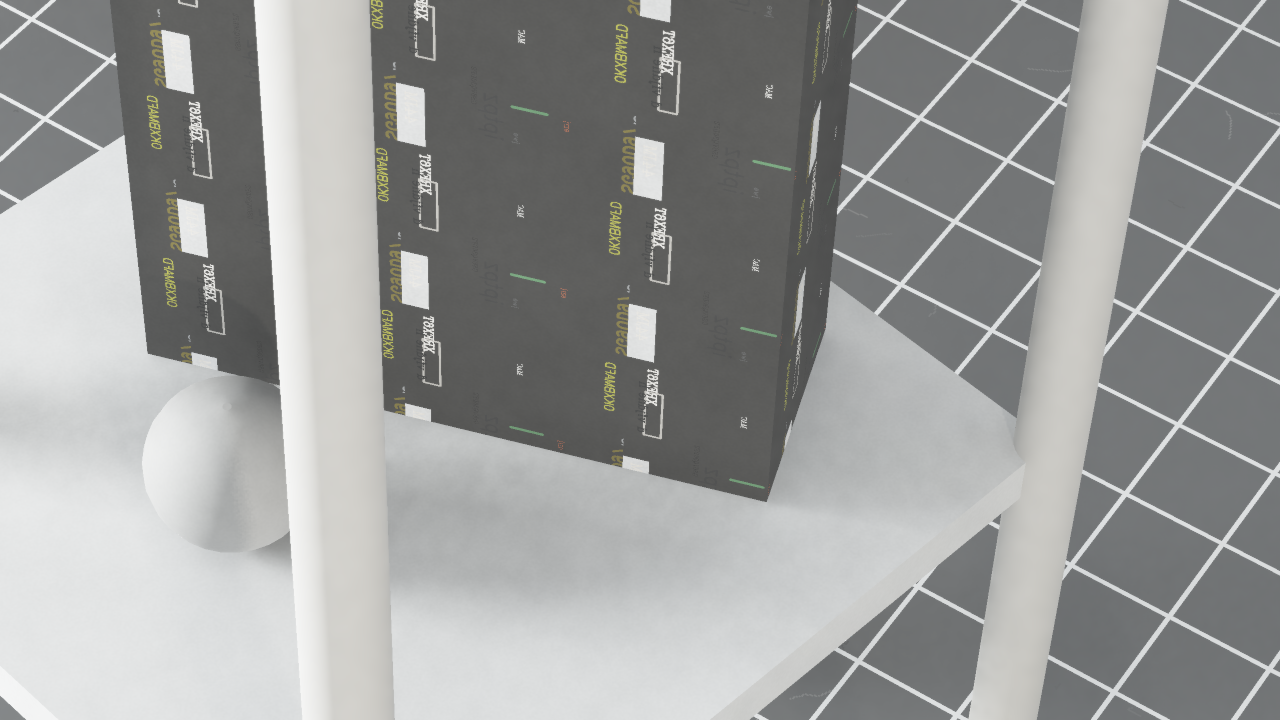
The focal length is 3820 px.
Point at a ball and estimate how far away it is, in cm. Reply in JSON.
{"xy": [220, 464], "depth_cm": 90.0}
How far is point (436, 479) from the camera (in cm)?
94.8
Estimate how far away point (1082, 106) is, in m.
0.861
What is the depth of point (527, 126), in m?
0.869
